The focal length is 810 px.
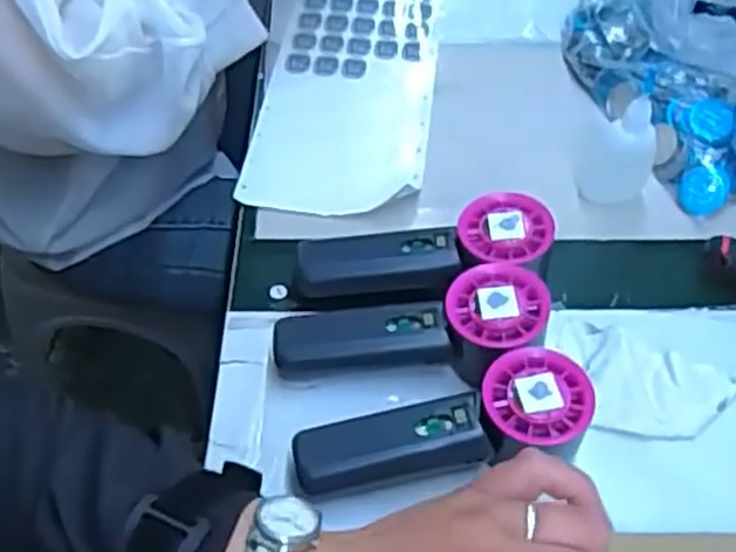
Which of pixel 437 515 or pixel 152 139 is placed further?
pixel 152 139

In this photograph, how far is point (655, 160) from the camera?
0.592 metres

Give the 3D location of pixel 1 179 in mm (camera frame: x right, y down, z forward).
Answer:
(-324, -85, 719)

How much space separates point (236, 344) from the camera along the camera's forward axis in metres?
0.496

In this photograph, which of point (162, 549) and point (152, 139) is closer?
point (162, 549)

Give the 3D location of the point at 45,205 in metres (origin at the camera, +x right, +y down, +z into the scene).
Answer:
(-0.289, -0.063, 0.728)

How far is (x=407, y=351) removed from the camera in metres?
0.463

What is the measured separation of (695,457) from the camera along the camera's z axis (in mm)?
453

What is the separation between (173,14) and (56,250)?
26.9 cm

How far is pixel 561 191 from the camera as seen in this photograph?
0.591 m

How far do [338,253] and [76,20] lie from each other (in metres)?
0.245

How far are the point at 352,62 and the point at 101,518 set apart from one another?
437 millimetres

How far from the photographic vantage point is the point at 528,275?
46.6 cm

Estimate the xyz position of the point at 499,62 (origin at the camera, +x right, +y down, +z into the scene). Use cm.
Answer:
(10.9, -17.8, 67.9)

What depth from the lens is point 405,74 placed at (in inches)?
25.94

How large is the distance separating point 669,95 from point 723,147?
59mm

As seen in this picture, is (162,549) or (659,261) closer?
(162,549)

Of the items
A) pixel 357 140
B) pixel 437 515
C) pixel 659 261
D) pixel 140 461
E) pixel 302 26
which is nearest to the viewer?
pixel 437 515

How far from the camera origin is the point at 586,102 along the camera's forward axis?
0.644 m

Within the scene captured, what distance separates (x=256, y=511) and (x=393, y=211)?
268 mm

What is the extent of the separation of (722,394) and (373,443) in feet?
0.697

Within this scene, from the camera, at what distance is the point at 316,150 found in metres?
0.601

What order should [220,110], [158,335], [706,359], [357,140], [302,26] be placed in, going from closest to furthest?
[706,359] → [357,140] → [302,26] → [220,110] → [158,335]
